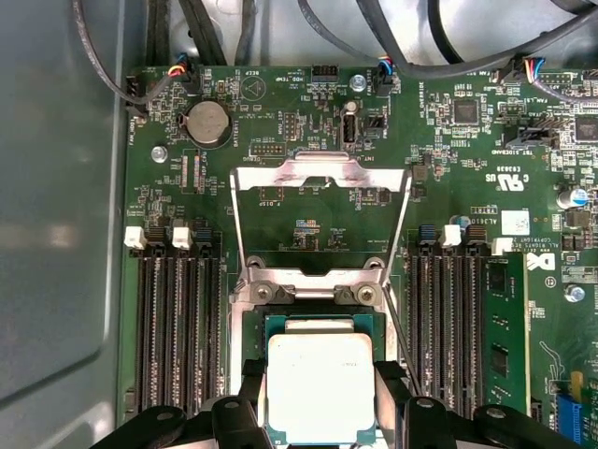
- Which side should I shove the green board at pixel [449, 128] from, left or right, so it slides out of the frame across the more distant side edge?
= right
- With the gripper at the image centre, which of its sides is more likely to bump the chip at pixel [463, 108], right or left?
= right
- If you stood in front of the camera looking at it, would the green board at pixel [449, 128] be on your left?
= yes
